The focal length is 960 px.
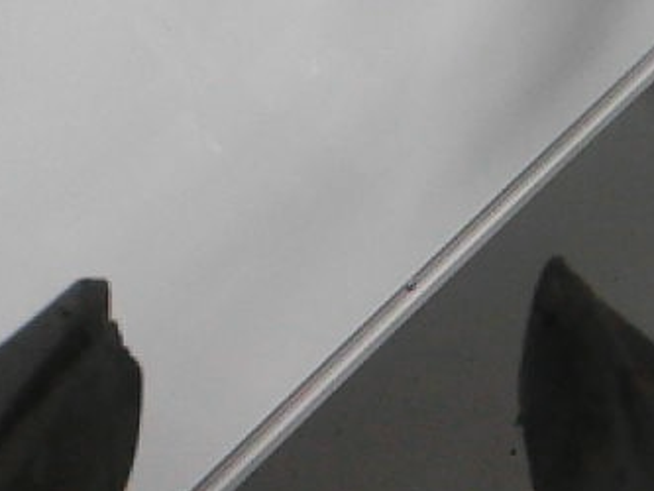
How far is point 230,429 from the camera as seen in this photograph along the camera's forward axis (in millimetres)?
437

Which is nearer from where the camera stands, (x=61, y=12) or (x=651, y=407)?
(x=651, y=407)

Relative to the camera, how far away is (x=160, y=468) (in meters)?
0.422

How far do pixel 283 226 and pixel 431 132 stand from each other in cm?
8.1

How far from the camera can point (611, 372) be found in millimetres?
98

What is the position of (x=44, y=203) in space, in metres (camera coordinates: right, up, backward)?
(-0.098, 0.015, -0.335)

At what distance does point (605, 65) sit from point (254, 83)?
205mm

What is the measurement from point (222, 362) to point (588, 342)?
0.323 m

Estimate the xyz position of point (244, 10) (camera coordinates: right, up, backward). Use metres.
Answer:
(-0.030, 0.086, -0.347)

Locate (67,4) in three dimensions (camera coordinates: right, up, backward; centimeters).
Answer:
(-8.5, 7.8, -30.8)

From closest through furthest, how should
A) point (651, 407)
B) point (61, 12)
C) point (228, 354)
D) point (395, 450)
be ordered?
point (651, 407)
point (61, 12)
point (228, 354)
point (395, 450)

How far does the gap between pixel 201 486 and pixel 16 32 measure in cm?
22.5

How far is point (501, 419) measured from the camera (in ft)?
3.769

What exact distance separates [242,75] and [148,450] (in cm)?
16.3

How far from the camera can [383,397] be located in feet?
3.821

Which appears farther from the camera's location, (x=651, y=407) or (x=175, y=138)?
(x=175, y=138)

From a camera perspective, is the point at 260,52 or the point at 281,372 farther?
the point at 281,372

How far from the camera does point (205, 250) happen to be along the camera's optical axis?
0.384 meters

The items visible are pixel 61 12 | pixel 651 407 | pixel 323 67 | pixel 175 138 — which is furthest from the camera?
pixel 323 67

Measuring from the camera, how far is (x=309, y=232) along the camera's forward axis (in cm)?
41.3

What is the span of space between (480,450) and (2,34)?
36.72 inches

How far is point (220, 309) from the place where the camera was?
0.403 meters

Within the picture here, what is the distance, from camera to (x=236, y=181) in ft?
1.242
